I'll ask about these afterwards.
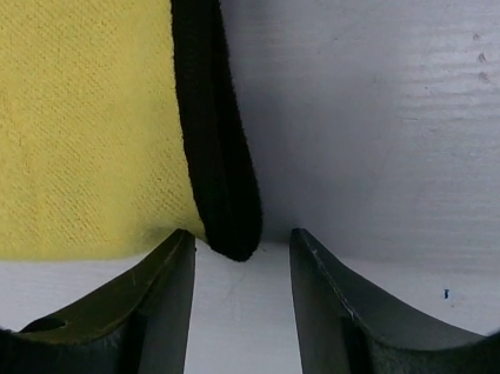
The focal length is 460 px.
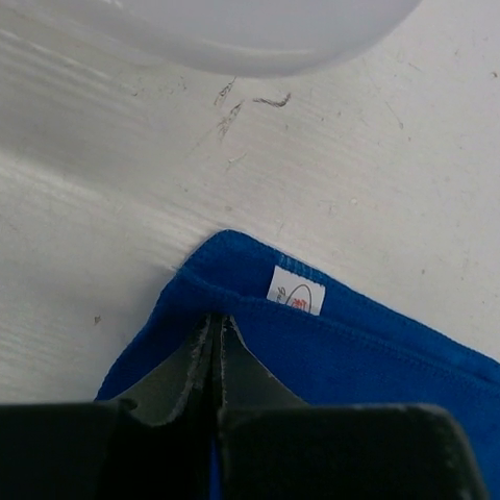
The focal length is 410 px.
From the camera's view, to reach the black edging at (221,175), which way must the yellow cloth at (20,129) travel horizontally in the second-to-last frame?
right
